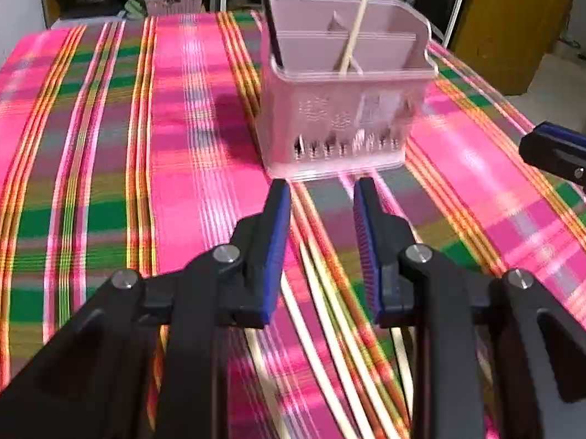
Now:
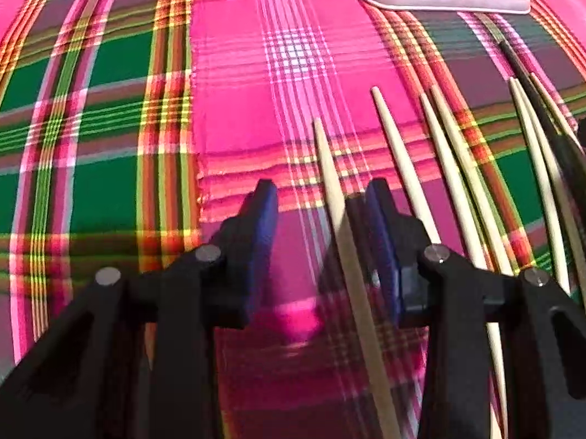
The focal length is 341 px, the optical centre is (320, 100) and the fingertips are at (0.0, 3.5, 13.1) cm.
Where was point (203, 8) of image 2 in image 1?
[158, 180]
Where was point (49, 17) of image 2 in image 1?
[44, 166]
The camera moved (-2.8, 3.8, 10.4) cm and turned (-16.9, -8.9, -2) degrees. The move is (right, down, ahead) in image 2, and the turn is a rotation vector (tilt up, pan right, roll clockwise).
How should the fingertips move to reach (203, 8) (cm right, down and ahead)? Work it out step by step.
In image 1: (158, 180)
Lens distortion: too large to triangulate
Depth ≈ 19.5 cm
Right of the camera ≈ -7.2 cm
Down from the camera ≈ -5.7 cm
From the fingertips = (right, down, depth) - fingertips = (-7.2, -5.7, 19.5) - (0.0, 3.5, 13.1) = (-7.2, -9.2, 6.4) cm
Would the fingertips close on that exact spot? no
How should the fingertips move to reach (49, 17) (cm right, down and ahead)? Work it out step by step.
In image 1: (44, 166)
Lens distortion: too large to triangulate
Depth ≈ 18.7 cm
Right of the camera ≈ -20.0 cm
Down from the camera ≈ -6.2 cm
From the fingertips = (right, down, depth) - fingertips = (-20.0, -6.2, 18.7) - (0.0, 3.5, 13.1) = (-20.0, -9.7, 5.6) cm
Would the fingertips close on that exact spot? no
